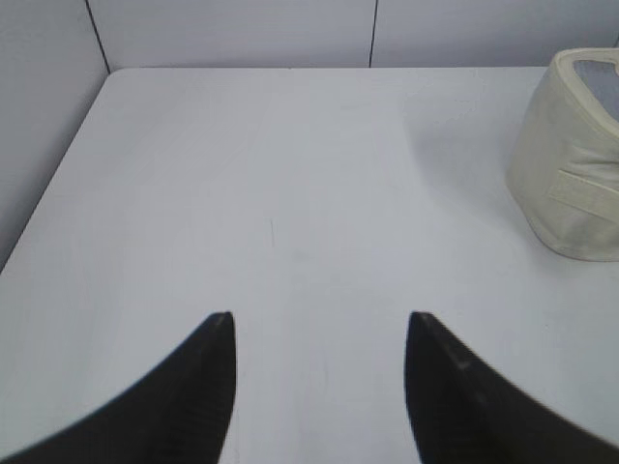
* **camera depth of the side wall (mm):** 516
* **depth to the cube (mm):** not in frame
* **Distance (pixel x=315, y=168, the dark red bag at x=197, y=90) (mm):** not in the image
